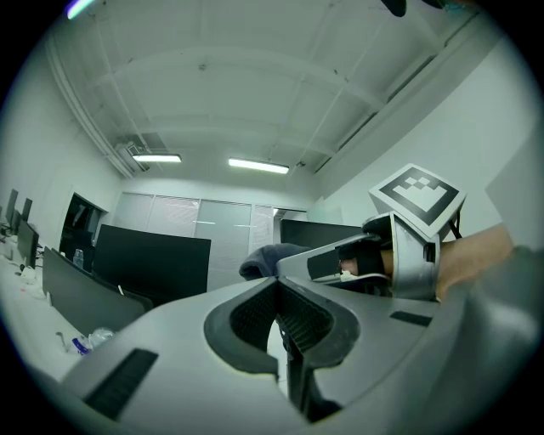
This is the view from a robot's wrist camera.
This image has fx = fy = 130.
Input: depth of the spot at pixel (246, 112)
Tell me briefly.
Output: The spot at pixel (246, 112) is at a depth of 2.00 m.
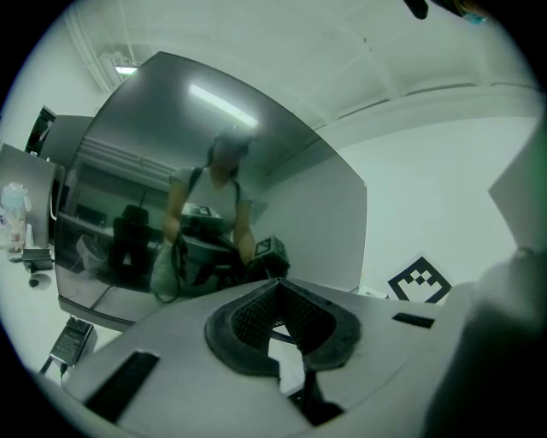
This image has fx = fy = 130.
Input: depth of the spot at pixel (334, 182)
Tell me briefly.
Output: The spot at pixel (334, 182) is at a depth of 0.27 m.
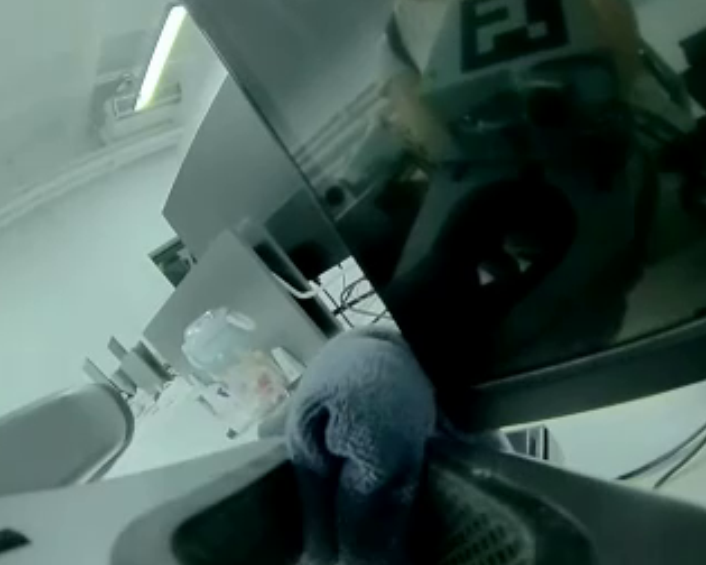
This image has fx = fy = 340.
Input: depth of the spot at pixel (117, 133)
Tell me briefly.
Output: The spot at pixel (117, 133) is at a depth of 3.04 m.
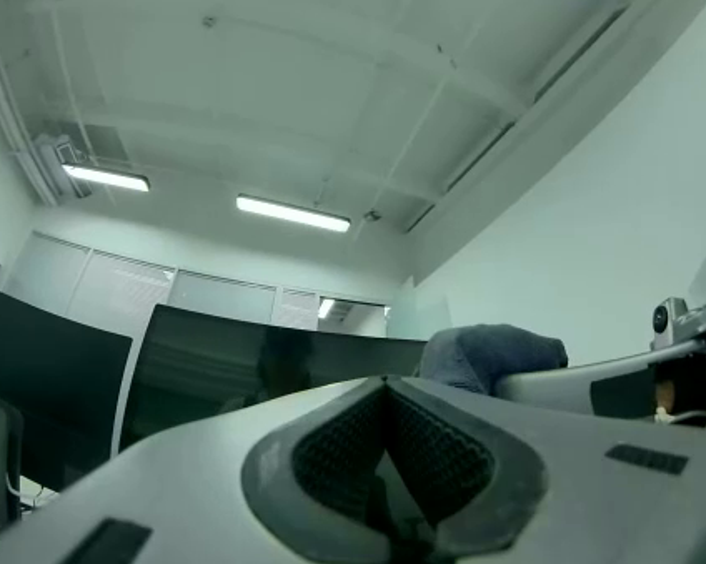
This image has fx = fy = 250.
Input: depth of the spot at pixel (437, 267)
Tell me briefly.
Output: The spot at pixel (437, 267) is at a depth of 3.02 m.
